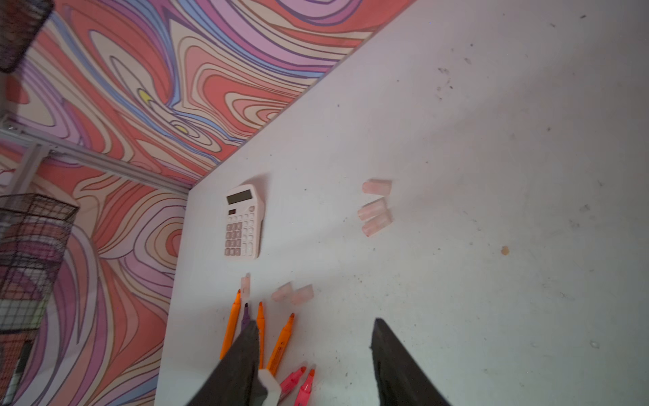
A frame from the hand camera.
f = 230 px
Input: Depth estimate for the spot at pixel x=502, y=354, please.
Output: 19.5 cm
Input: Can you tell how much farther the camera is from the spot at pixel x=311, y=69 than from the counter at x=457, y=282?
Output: 27.2 cm
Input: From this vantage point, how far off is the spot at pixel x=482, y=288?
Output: 21.5 cm
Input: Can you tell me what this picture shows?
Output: A gripper's dark fingers over a white tabletop with a calculator, orange, pink and purple pens or markers and small pale pink pieces, beside a swirly multicoloured pattern and a dark wire basket.
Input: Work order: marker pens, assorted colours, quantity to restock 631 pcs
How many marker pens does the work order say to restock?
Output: 631 pcs
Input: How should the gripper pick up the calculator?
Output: Grip it gently by its side edges and keep pressure off the keys and display.
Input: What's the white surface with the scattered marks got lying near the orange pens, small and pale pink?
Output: Small pale pink rectangular pieces
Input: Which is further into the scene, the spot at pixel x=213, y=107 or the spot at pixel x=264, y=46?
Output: The spot at pixel x=213, y=107
